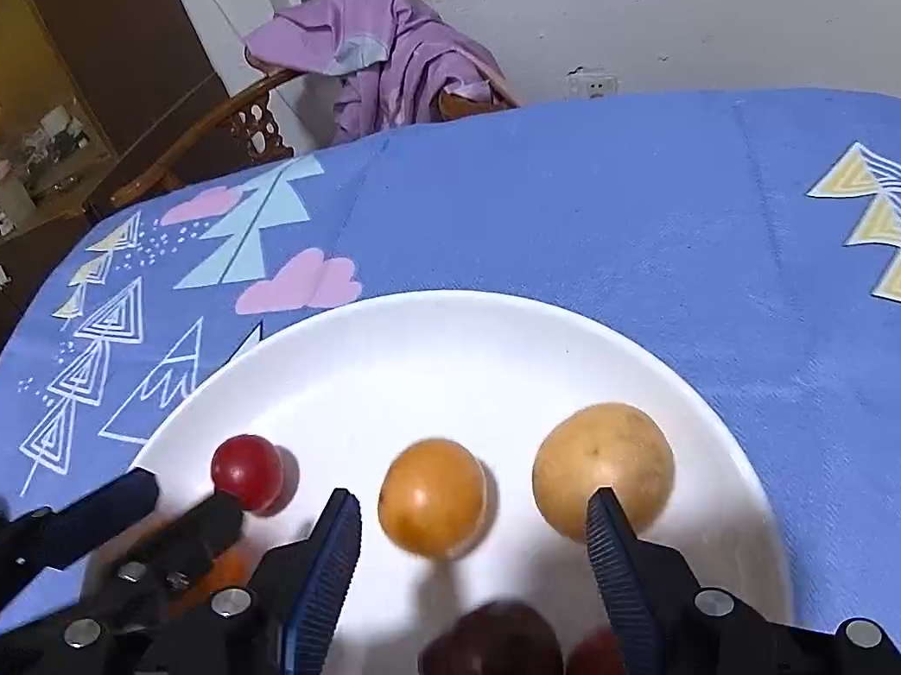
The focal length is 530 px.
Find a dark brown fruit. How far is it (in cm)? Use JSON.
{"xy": [494, 671], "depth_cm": 11.8}
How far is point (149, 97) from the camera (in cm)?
88.4
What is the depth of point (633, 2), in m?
0.869
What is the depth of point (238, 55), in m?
1.045
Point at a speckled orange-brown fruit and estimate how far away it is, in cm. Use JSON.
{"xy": [431, 503], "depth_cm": 15.8}
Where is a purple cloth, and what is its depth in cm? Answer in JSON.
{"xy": [393, 55], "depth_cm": 74.5}
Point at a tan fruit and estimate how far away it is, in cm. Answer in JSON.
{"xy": [613, 445], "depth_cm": 15.3}
